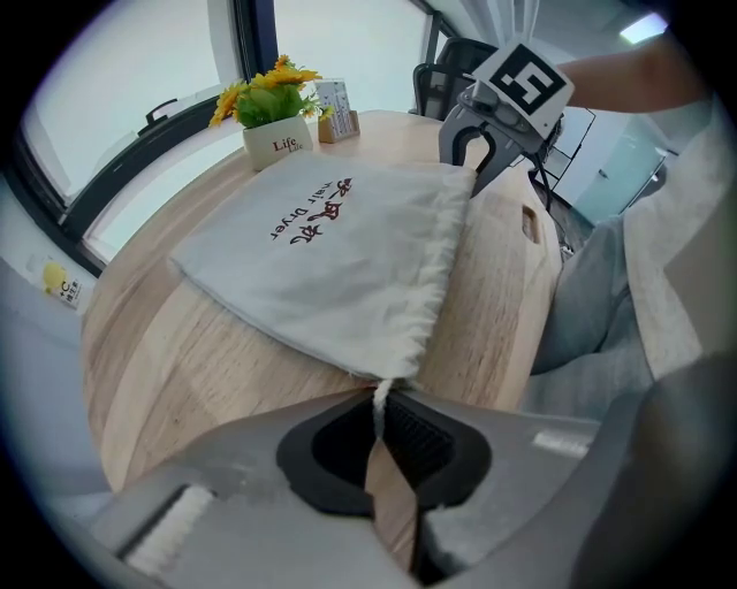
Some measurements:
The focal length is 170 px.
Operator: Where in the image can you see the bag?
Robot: column 324, row 258
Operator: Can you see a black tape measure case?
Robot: nope
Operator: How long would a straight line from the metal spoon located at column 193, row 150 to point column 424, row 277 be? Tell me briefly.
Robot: I can't answer that: there isn't a metal spoon in the photo.
